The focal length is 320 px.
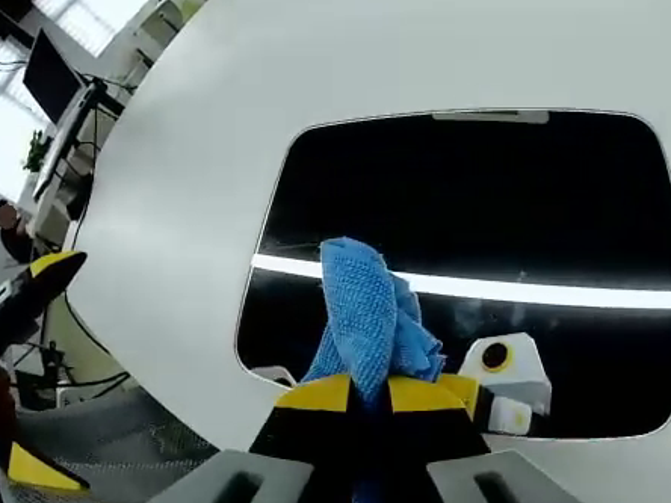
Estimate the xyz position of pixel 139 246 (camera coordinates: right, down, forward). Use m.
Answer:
(-0.204, -0.002, 0.285)

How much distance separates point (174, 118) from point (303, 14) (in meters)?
0.216

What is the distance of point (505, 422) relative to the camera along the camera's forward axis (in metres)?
0.102

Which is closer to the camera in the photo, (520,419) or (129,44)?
(520,419)

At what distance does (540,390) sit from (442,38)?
0.239 meters

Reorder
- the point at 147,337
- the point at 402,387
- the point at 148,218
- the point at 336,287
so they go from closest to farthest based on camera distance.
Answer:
the point at 402,387 → the point at 336,287 → the point at 147,337 → the point at 148,218

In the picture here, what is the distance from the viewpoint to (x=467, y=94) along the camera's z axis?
0.547 feet

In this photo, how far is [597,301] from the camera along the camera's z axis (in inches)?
3.86

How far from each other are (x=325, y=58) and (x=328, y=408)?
272 millimetres

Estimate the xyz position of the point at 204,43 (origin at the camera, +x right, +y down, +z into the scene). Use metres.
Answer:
(-0.247, -0.378, 0.455)

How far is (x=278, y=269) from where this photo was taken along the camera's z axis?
18.2 centimetres

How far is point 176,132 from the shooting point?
13.36 inches

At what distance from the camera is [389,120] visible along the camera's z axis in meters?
0.181

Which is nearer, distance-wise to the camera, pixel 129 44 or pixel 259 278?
pixel 259 278

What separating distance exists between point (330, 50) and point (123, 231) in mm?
308

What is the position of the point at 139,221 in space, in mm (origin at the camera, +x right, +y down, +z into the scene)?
(-219, -31, 305)

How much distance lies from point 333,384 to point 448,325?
6.0cm

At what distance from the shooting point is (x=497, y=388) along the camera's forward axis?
105 mm

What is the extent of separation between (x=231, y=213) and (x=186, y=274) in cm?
6.1

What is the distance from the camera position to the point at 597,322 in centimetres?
9.6

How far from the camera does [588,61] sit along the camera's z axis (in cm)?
13.1

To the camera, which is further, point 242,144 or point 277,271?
point 242,144

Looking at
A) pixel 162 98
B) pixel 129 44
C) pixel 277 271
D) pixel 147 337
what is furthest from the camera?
pixel 129 44
